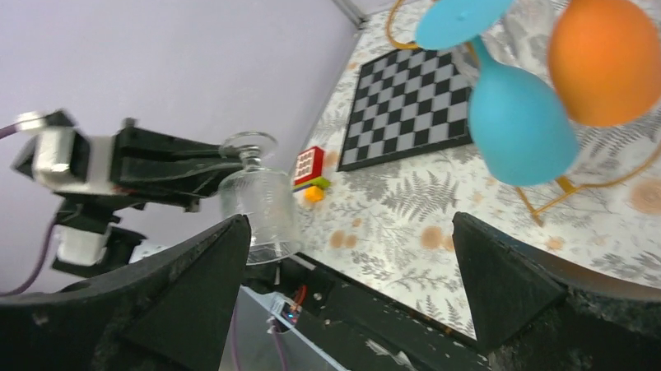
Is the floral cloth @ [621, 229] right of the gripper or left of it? Looks like right.
